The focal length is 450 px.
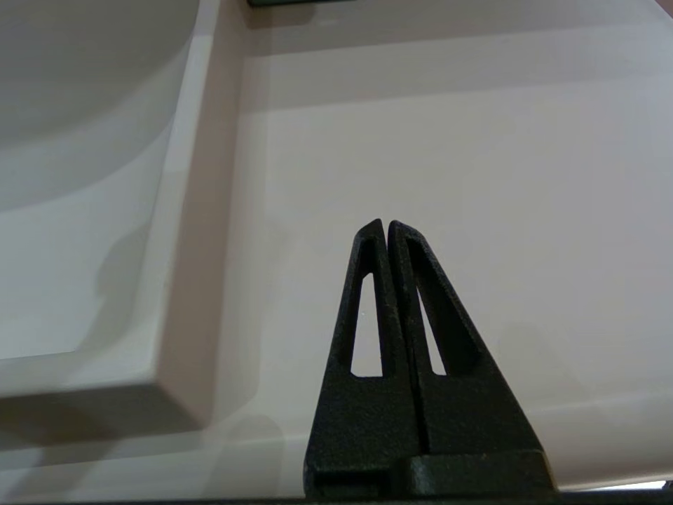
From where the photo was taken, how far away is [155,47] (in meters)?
0.387

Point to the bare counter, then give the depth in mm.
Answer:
[502, 174], 286 mm

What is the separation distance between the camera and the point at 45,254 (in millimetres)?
326

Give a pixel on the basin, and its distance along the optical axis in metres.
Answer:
(32, 140), 0.412 metres

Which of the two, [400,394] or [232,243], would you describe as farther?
[232,243]

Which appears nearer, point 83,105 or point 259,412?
point 259,412

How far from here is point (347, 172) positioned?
30.2 cm

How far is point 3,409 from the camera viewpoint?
0.602ft

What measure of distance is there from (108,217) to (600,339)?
327 millimetres

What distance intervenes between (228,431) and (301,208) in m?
0.137

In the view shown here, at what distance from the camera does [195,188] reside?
24.0 centimetres

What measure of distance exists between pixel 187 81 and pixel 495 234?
202 mm

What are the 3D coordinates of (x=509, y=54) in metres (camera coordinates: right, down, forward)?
(0.139, -0.159, 0.356)

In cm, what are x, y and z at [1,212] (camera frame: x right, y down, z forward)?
(-26.2, -3.2, 36.5)

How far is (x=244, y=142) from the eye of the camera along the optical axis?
1.074 feet

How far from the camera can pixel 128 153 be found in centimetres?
37.7

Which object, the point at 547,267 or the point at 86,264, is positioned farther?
the point at 86,264

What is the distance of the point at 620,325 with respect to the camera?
222mm

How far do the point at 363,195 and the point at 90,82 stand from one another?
0.924ft
